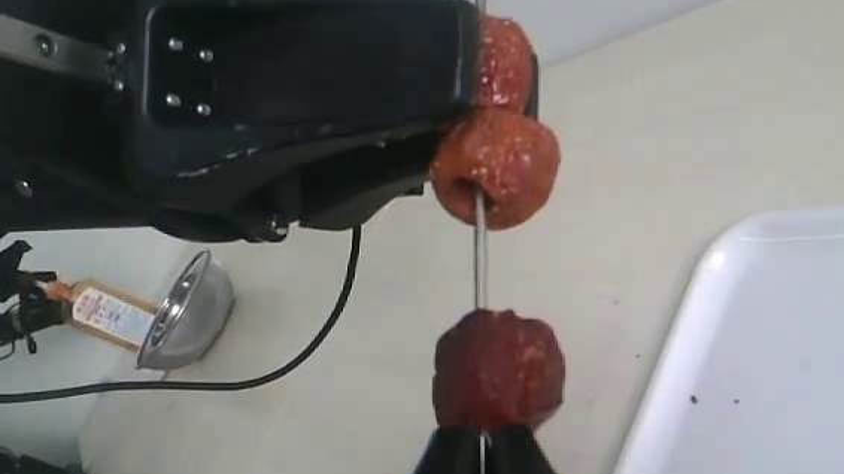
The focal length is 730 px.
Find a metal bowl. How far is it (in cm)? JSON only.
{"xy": [197, 306], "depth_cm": 121.4}
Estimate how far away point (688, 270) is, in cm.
39.1
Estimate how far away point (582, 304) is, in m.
0.451
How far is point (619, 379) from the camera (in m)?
0.391
